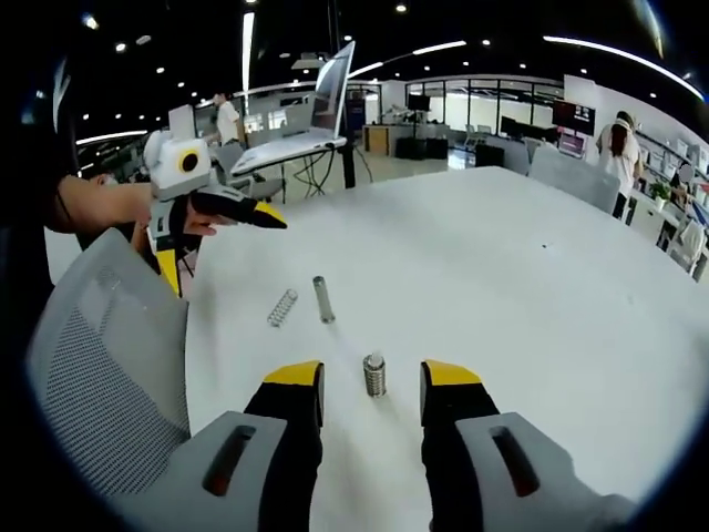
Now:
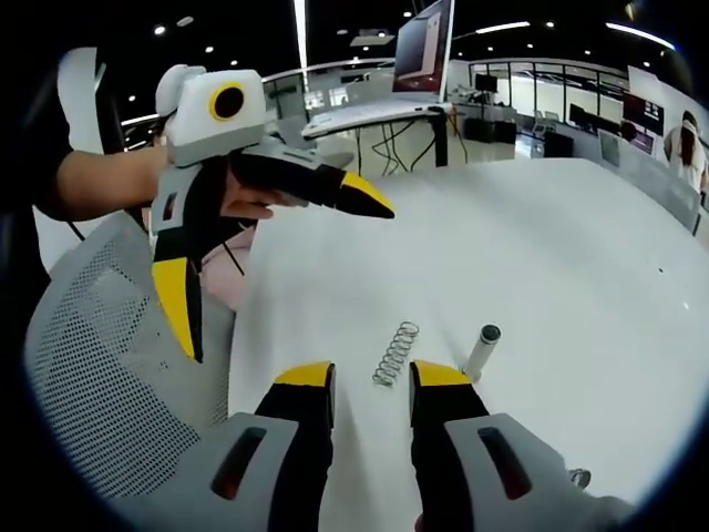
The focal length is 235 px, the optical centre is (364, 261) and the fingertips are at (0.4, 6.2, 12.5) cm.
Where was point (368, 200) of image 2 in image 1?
[271, 218]
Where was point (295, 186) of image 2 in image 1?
[229, 212]
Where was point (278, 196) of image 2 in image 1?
[219, 219]
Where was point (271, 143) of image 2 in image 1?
[215, 184]
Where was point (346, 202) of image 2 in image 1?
[258, 220]
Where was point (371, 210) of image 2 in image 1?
[273, 224]
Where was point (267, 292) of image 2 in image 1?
[212, 288]
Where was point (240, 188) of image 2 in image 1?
[196, 214]
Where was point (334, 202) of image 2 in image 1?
[251, 221]
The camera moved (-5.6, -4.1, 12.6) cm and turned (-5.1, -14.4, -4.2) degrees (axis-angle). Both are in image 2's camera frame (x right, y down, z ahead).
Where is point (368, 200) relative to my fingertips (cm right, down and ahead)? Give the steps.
In image 1: (271, 218)
Lens distortion: too large to triangulate
Depth by eye ≈ 16.8 cm
Right of the camera = (x − centre x) × depth / focal length = (368 − 364) × 16.8 / 235 = 0.3 cm
Down from the camera = (y − centre y) × depth / focal length = (200 − 261) × 16.8 / 235 = -4.4 cm
Offset = (right, down, depth) − fingertips = (0.3, -4.4, 16.8) − (0.4, 6.2, 12.5) = (-0.1, -10.6, 4.3) cm
Would closing now pinch that exact spot? no
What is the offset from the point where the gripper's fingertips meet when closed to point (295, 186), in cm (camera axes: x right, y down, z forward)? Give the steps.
In image 1: (229, 212)
Lens distortion: too large to triangulate
Depth by eye ≈ 16.5 cm
Right of the camera ≈ -5.2 cm
Down from the camera ≈ -5.6 cm
Offset = (right, down, depth) − fingertips = (-5.2, -5.6, 16.5) − (0.4, 6.2, 12.5) = (-5.6, -11.8, 4.0) cm
Would closing now pinch that exact spot? no
